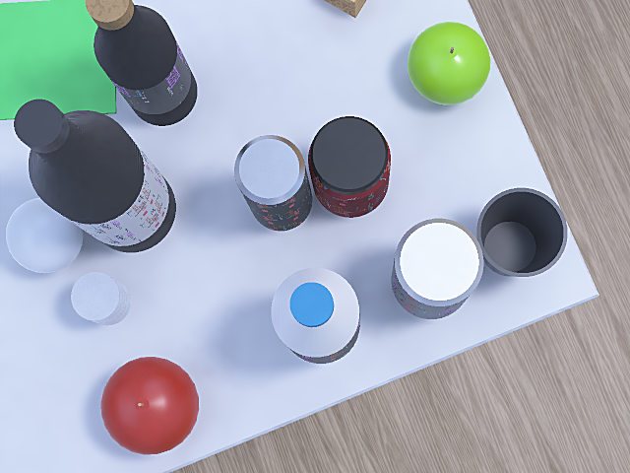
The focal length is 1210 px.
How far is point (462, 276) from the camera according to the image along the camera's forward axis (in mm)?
894

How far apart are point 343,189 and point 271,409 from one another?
0.675 feet

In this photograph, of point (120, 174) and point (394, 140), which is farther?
point (394, 140)

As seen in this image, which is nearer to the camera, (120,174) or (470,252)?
(120,174)

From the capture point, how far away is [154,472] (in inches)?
39.48

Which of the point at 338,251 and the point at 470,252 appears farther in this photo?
the point at 338,251

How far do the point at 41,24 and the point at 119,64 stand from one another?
0.202 m

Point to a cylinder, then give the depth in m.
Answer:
(100, 299), 0.976 m

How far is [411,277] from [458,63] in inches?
7.66

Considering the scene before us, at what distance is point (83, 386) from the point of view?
3.333 feet

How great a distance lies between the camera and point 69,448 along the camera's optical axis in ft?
3.309

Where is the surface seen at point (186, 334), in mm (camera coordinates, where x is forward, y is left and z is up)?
(1019, 108, -82)

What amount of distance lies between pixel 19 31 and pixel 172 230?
0.734 ft

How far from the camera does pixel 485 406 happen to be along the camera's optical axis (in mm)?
1828

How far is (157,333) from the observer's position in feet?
3.346

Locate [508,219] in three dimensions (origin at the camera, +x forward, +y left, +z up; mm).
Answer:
(1012, -161, 14)

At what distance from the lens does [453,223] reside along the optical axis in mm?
903

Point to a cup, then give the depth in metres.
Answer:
(522, 233), 1.016 metres

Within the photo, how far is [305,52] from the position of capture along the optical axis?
3.450ft
